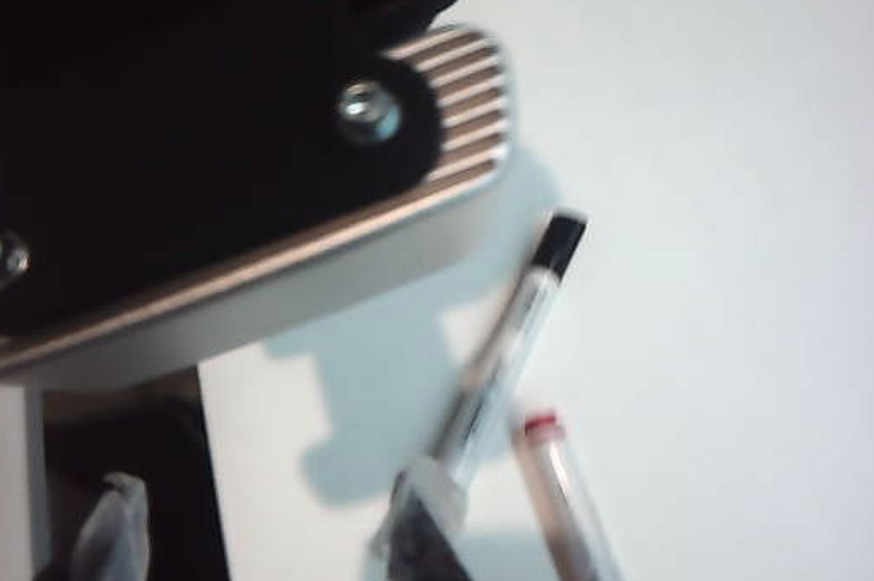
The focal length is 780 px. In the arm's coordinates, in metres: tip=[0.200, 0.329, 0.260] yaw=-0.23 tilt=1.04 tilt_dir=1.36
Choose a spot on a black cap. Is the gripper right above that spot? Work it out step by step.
Black cap: at (563, 234)
Going straight down, the gripper lands at: (343, 560)
Error right in the picture ≈ 0.094 m
Error up in the picture ≈ 0.127 m
Picture right, in the arm's axes = (cos(yaw), sin(yaw)) = (cos(-0.23), sin(-0.23)) = (0.974, -0.228)
Picture up, in the arm's axes = (-sin(yaw), cos(yaw)) = (0.228, 0.974)
Move = error right × picture right + error up × picture up = 0.094 × (0.974, -0.228) + 0.127 × (0.228, 0.974) = (0.121, 0.102) m
New position = tip + move = (0.200, 0.329) + (0.121, 0.102) = (0.321, 0.431) m
Distance to move = √(0.121² + 0.102²) = 0.158 m
Lined up (within 0.02 m)? 0.158 ≥ 0.02, so no
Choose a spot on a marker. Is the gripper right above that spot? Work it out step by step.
Marker: at (575, 534)
Going straight down, the gripper lands at: (343, 560)
Error right in the picture ≈ 0.085 m
Error up in the picture ≈ 0.010 m
Picture right, in the arm's axes = (cos(yaw), sin(yaw)) = (cos(-0.23), sin(-0.23)) = (0.974, -0.228)
Picture up, in the arm's axes = (-sin(yaw), cos(yaw)) = (0.228, 0.974)
Move = error right × picture right + error up × picture up = 0.085 × (0.974, -0.228) + 0.010 × (0.228, 0.974) = (0.085, -0.010) m
New position = tip + move = (0.200, 0.329) + (0.085, -0.010) = (0.285, 0.319) m
Distance to move = √(0.085² + (-0.010)²) = 0.086 m
Lined up (within 0.02 m)? 0.086 ≥ 0.02, so no
